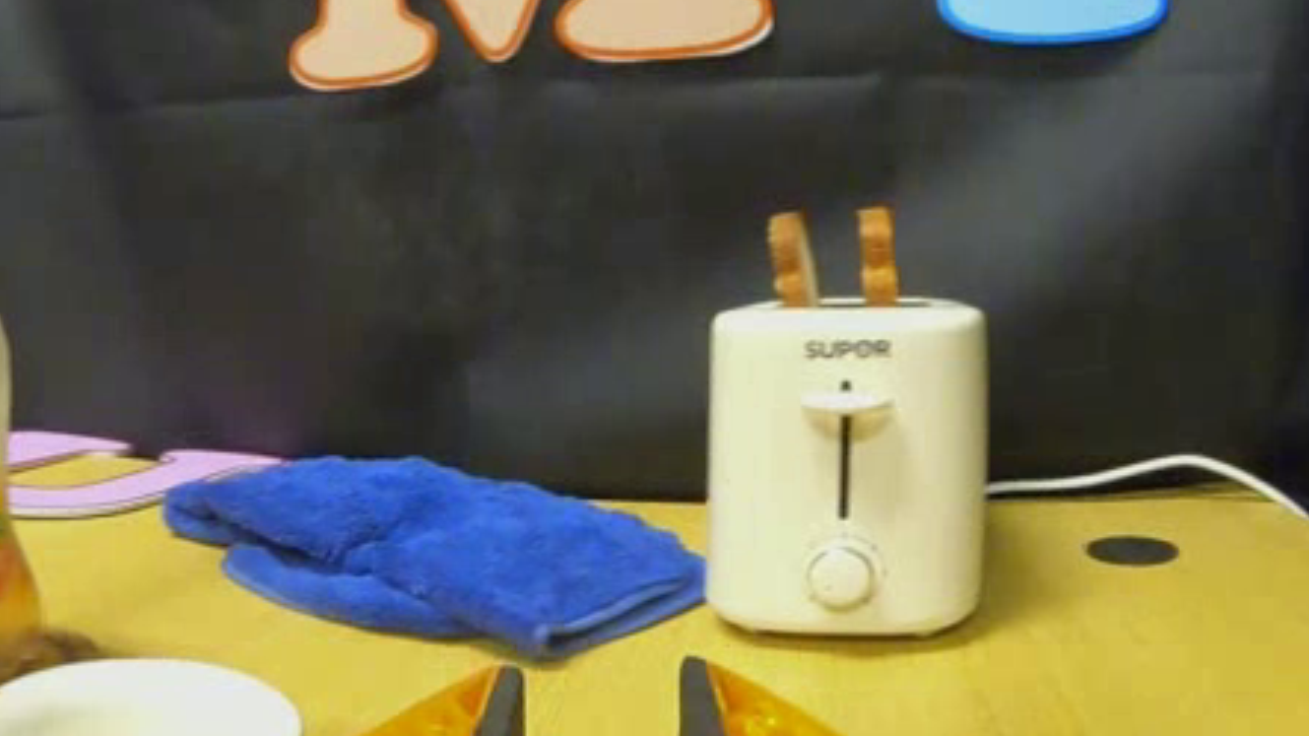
Which direction, right or left, would a robot push the white toaster to get it to the blue towel at [382, 542]? Answer: left
As the frame is displayed, does the blue towel at [382, 542] sit down or up from the white toaster? Answer: down
Is the white toaster too wide to fit between the fingers when they open to 11 inches? Write 1 for yes and 0 for no. Answer: 0
